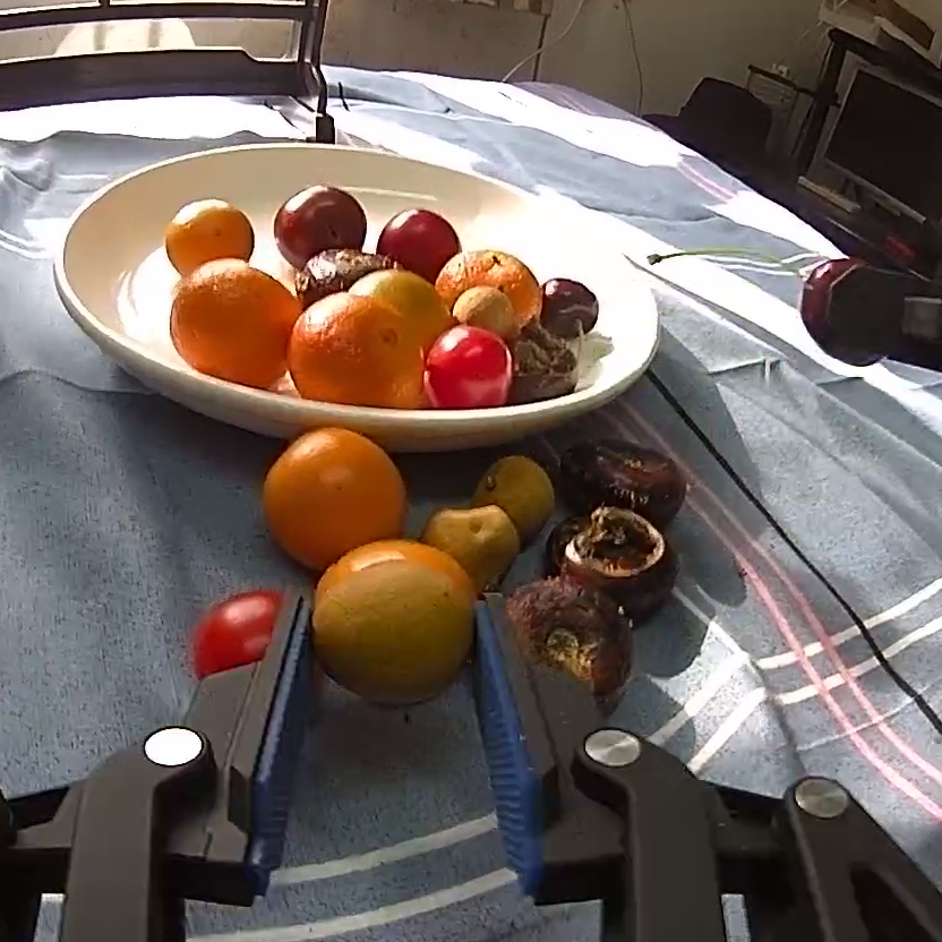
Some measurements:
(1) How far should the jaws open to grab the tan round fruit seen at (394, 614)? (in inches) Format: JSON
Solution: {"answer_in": 1.1}
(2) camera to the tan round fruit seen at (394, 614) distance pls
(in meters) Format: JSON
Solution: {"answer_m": 0.111}
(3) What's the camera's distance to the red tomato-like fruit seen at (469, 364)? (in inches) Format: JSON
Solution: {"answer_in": 8.8}
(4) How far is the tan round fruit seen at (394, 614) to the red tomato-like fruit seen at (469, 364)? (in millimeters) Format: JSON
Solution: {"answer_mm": 127}
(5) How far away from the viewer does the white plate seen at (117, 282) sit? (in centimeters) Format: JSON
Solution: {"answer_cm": 27.0}
